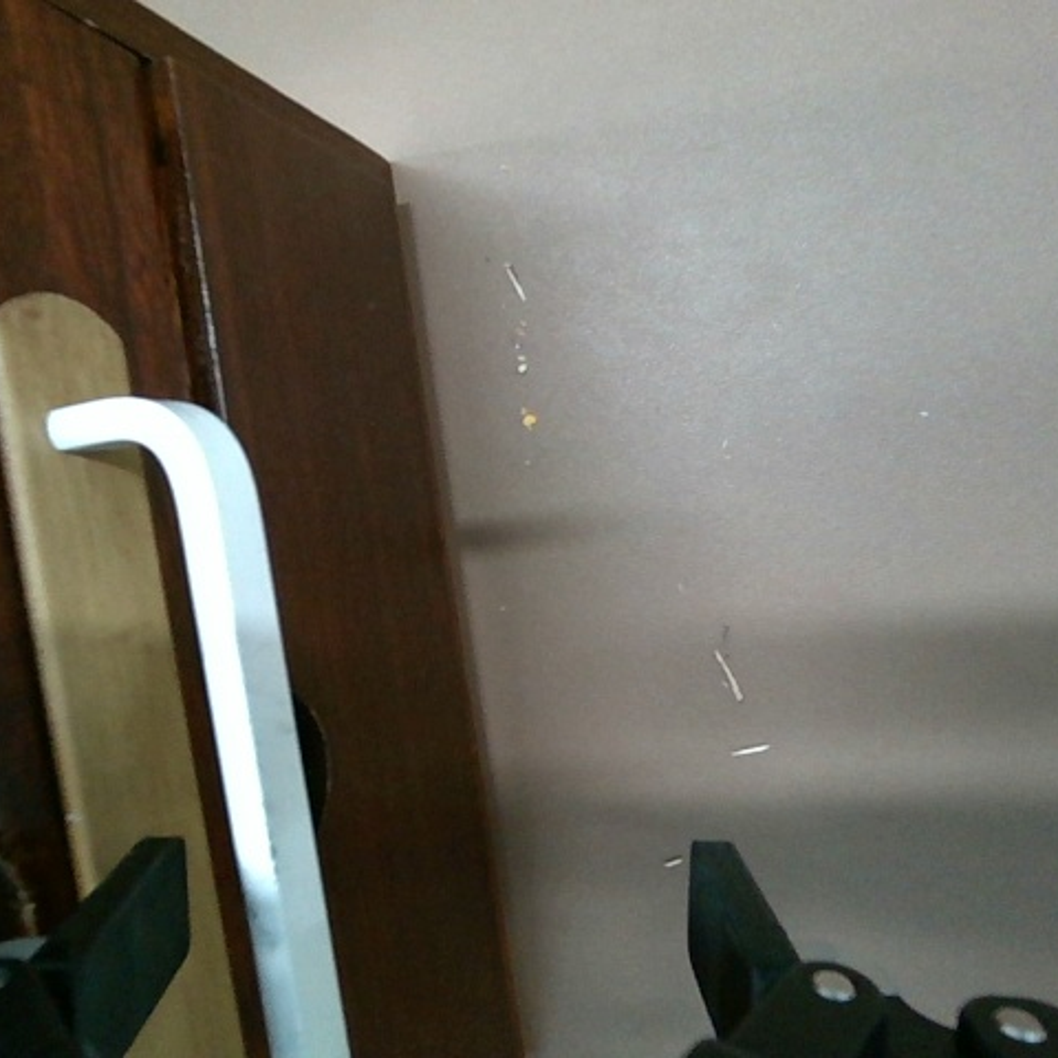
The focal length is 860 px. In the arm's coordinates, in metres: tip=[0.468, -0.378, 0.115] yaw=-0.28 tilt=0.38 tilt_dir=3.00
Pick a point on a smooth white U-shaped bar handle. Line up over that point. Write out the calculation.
Smooth white U-shaped bar handle: at (201, 457)
Where the gripper would land: (603, 677)
Error right in the image ≈ -0.027 m
Error up in the image ≈ 0.079 m
Image right, in the arm's axes = (cos(yaw), sin(yaw)) = (cos(-0.28), sin(-0.28)) = (0.961, -0.276)
Image up, in the arm's axes = (-sin(yaw), cos(yaw)) = (0.276, 0.961)
Move = error right × image right + error up × image up = -0.027 × (0.961, -0.276) + 0.079 × (0.276, 0.961) = (-0.004, 0.083) m
Target = tip + move = (0.468, -0.378) + (-0.004, 0.083) = (0.464, -0.295) m
Distance to move = √((-0.004)² + 0.083²) = 0.083 m
Lined up before moving (within 0.02 m)? 0.083 ≥ 0.02, so no
